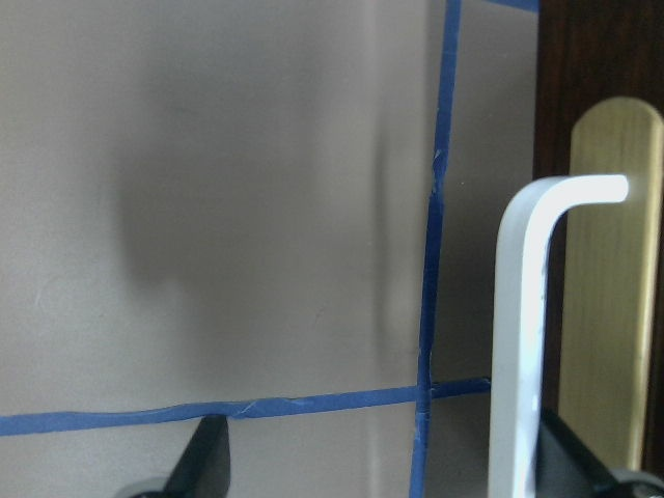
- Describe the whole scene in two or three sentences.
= A pale, plain surface with soft shadows is marked by crossing strips of coloured tape. On the right, a white bent bar that looks like a handle stands in front of a brass-coloured plate with a rounded end, next to something dark brown. Dark parts of the gripper show at the bottom edge.
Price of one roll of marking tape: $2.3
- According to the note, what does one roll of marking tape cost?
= One roll of marking tape costs $2.3.
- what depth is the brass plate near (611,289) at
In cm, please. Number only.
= 15.2
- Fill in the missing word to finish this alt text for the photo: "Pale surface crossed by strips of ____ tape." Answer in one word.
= Blue
